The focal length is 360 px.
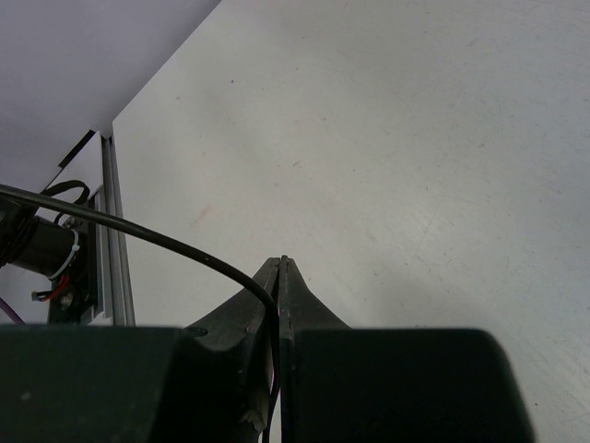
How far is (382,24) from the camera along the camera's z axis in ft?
1.031

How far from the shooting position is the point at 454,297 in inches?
7.09

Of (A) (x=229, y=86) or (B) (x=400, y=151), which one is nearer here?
(B) (x=400, y=151)

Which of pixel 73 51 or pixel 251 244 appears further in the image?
pixel 73 51

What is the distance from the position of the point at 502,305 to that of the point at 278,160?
206 millimetres

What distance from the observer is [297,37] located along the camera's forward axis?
0.391 meters

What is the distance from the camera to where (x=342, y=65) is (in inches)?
12.64

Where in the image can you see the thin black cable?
[138, 231]

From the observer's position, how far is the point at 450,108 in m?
0.233

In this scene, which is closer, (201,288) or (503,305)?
(503,305)

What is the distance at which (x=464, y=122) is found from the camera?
8.75 inches

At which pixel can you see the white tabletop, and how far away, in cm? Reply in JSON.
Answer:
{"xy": [415, 138], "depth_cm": 23.8}

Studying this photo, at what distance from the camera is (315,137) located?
29.8 centimetres

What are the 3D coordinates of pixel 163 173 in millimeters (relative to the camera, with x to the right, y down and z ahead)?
(-157, -64, 429)

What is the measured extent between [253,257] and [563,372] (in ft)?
0.645

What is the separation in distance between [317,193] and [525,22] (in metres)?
0.173

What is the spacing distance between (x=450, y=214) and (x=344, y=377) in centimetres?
19.0

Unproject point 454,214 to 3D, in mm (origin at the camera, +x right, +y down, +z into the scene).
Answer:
(88, -7, 200)

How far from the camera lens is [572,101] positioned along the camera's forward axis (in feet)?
0.623
